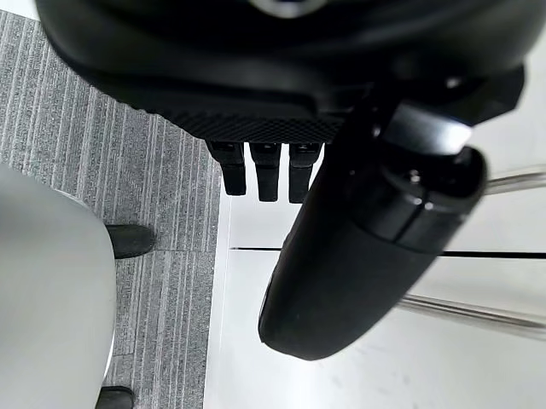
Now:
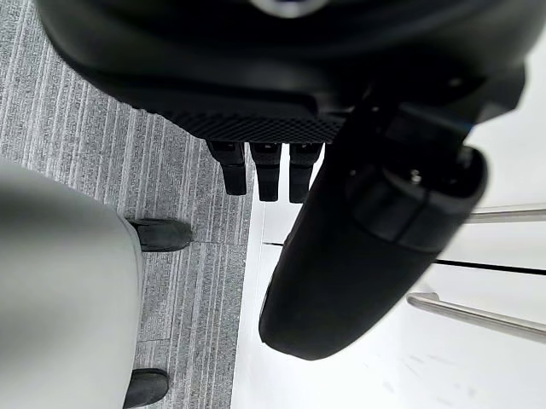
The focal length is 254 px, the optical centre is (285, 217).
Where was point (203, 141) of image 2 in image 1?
[165, 147]
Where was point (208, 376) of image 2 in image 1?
[177, 390]
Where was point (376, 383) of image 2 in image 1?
[326, 379]
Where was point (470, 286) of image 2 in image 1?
hidden
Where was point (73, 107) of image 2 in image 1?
[25, 115]
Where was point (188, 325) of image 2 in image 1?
[153, 338]
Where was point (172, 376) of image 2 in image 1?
[137, 392]
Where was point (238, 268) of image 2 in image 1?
[206, 276]
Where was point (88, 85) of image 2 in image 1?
[40, 92]
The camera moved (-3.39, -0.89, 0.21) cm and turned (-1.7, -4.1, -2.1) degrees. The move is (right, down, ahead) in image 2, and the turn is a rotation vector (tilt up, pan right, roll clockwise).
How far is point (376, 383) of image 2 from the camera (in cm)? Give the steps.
In image 1: (326, 379)
Lens distortion: small
With the camera's turn undone = (326, 379) rotated by (1.7, 4.1, 2.1) degrees = (338, 372)
Parallax in x = 338 - 376 = -38 px
Pixels from centre = 338 - 285 = 53 px
Depth = (focal length * move right - pixels from centre * move ahead) / parallax = (254 * (-3.39) - 53 * 0.21) / (-38) = (-861.06 - 11.13) / (-38) = -872.19 / (-38) = 23.0 cm
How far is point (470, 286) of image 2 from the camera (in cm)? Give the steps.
In image 1: hidden, so can't triangulate
Estimated depth ≈ 17.1 cm
